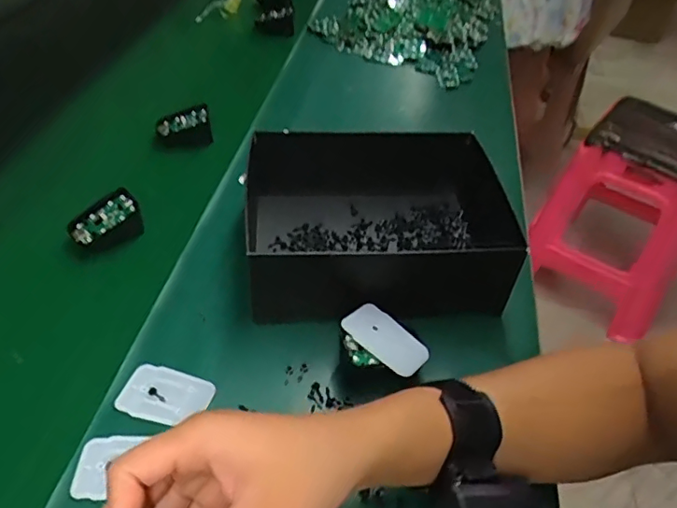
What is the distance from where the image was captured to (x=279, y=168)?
589 mm

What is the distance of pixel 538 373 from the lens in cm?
39.6

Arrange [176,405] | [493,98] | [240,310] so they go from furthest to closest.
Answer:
[493,98] > [240,310] > [176,405]

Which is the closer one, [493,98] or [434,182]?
[434,182]

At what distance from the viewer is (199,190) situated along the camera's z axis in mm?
692

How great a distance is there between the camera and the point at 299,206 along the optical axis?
1.960 ft

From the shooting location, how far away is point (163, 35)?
4.750 feet

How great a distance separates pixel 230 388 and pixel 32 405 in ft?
1.199

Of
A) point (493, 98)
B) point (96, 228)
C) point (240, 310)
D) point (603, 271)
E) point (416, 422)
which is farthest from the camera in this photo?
point (603, 271)

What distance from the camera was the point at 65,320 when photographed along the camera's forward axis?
66.2 centimetres

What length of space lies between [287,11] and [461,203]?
57.4 centimetres

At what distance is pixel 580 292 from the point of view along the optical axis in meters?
1.588

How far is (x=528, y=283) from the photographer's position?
46.5 centimetres

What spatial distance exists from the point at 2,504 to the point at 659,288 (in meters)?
1.481

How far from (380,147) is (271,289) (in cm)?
21.0

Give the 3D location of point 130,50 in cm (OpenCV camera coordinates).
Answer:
(-56.8, -55.4, 150.5)

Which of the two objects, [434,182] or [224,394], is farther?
[434,182]

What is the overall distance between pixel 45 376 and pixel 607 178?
4.242 feet

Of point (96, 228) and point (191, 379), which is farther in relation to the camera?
point (96, 228)

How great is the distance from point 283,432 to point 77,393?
498 mm

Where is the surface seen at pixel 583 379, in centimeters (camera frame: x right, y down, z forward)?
(17.4, 9.0, 39.3)

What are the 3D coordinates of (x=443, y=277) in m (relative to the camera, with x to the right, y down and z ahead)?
(0.088, 0.020, 0.464)

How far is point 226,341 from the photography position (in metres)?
0.461
